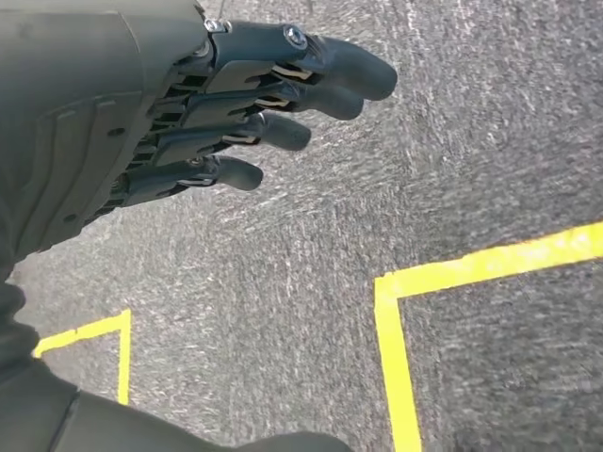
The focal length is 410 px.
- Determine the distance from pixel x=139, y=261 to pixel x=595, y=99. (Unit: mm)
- 952 millimetres
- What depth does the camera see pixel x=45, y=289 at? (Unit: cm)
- 125.4 centimetres
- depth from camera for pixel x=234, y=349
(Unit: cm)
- 78.4 centimetres
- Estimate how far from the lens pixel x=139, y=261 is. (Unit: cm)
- 100.4 centimetres
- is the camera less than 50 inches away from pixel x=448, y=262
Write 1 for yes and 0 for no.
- 1
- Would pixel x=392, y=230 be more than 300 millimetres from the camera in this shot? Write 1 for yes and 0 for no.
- 1
